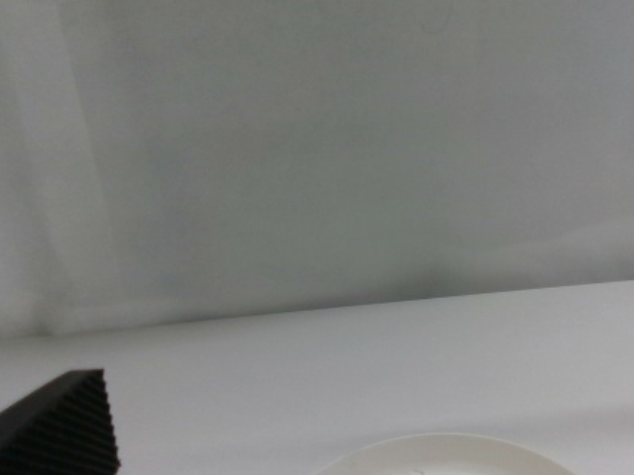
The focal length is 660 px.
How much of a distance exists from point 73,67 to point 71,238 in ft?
0.523

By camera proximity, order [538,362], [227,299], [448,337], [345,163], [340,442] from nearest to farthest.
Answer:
[340,442], [538,362], [448,337], [345,163], [227,299]

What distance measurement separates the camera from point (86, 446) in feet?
0.367

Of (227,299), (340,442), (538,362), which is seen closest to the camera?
(340,442)

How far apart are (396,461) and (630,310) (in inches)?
10.49

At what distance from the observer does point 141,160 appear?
1.951 feet

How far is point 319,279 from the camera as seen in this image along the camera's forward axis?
2.083 ft

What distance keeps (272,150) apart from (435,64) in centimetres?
16.0

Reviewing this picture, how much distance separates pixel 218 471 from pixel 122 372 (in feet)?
0.605

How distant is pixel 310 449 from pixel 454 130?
301 mm

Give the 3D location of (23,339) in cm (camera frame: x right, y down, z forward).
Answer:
(-29.3, 10.2, 67.8)

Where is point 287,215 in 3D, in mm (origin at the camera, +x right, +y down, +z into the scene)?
(-28, -20, 611)

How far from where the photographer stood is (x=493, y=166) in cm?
58.7

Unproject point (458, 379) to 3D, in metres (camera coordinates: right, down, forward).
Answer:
(0.105, 0.106, 0.482)

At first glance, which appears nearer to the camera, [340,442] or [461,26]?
[340,442]

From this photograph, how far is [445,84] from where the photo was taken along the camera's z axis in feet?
1.840

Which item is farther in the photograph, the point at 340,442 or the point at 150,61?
the point at 150,61

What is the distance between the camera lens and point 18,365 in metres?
0.626

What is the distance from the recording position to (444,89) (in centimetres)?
56.2

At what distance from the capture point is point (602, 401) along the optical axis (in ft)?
1.415

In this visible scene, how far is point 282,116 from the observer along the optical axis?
0.576 metres

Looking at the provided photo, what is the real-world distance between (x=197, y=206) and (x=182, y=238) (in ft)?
0.117

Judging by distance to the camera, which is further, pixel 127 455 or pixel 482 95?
pixel 482 95
